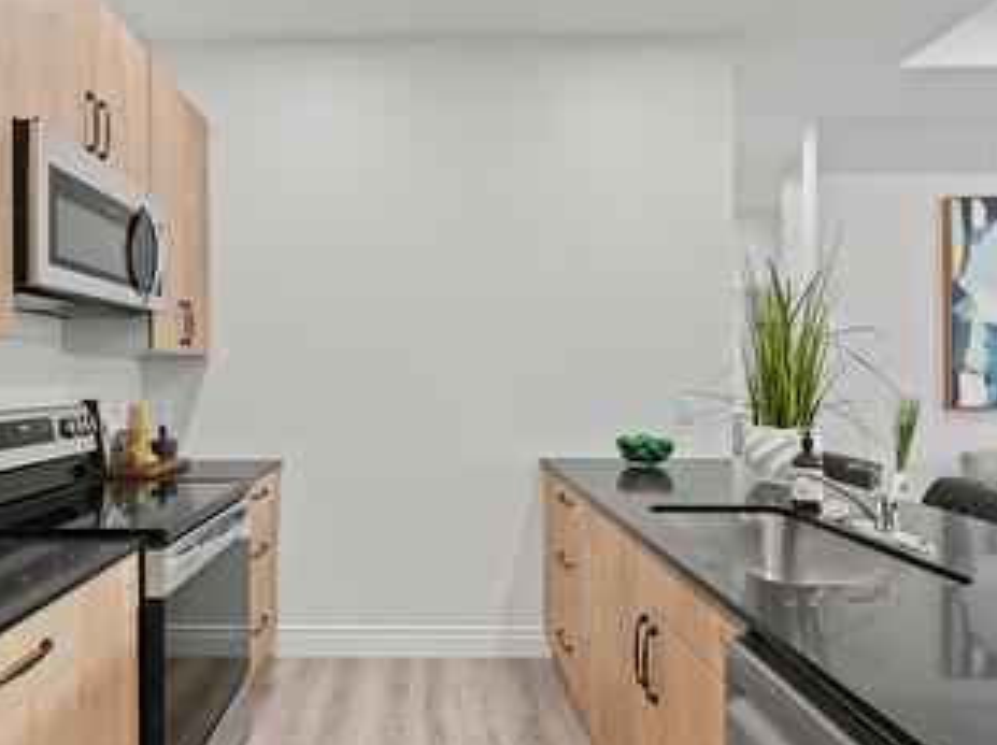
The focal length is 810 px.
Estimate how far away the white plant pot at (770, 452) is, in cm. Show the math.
Endpoints: (740, 450), (799, 450)
Physical size ≈ 19.6 cm
Size in pixels = 799 - 740 = 59 px
Depth = focal length * physical size / size in pixels = 810 * 19.6 / 59 = 269.1 cm
